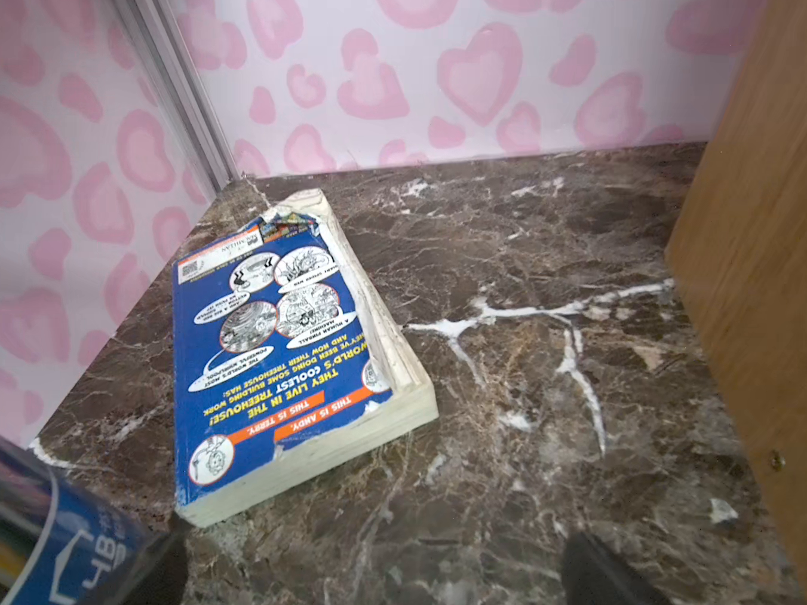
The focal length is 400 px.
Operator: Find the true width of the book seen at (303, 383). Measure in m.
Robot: 0.125 meters
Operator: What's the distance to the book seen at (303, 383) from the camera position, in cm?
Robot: 20.6 centimeters
